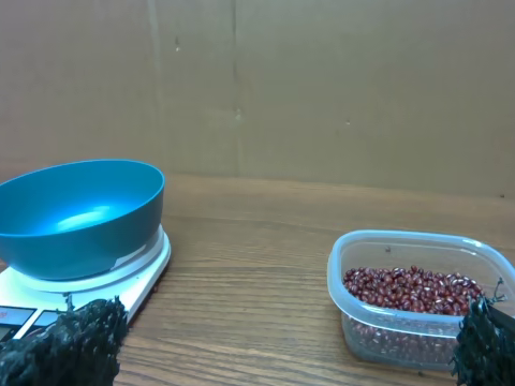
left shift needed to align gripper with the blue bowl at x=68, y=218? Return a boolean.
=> True
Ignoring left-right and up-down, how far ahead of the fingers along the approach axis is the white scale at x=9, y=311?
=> 16.1 cm.
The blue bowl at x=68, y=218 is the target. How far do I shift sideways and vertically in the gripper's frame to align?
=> Left: 26.5 cm, down: 12.4 cm.
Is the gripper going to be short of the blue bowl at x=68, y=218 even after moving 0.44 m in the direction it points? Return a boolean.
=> False
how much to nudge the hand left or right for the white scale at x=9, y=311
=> Left: 25.6 cm.
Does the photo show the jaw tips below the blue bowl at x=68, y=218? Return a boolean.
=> True.
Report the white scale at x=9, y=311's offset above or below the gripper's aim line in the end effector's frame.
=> Down: 15.3 cm.
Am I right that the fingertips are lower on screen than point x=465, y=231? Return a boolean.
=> True.
